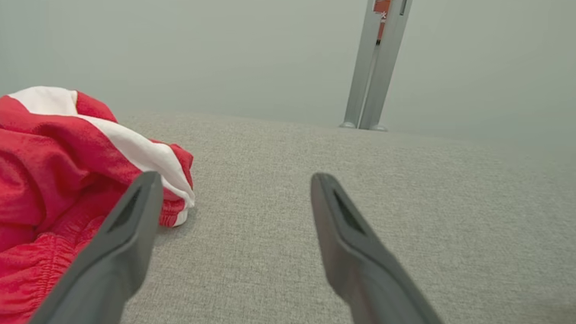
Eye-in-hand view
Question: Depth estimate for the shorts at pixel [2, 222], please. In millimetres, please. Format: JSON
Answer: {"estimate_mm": 188}

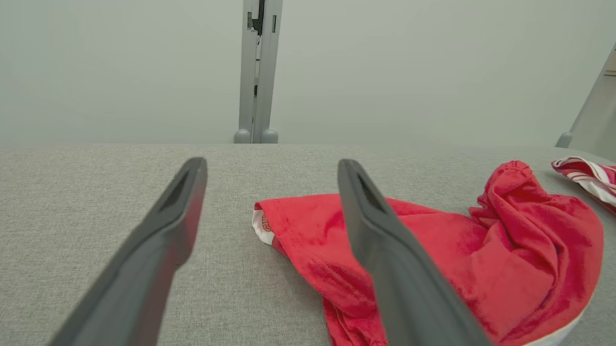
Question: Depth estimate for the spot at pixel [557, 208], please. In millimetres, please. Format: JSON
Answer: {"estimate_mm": 308}

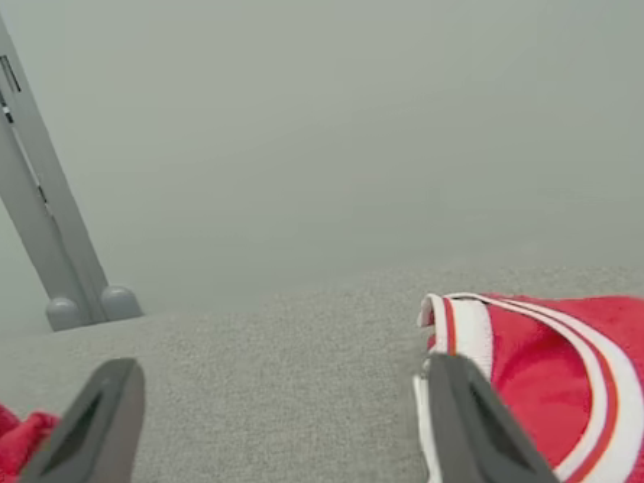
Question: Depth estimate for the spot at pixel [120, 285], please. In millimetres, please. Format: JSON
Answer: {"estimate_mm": 804}

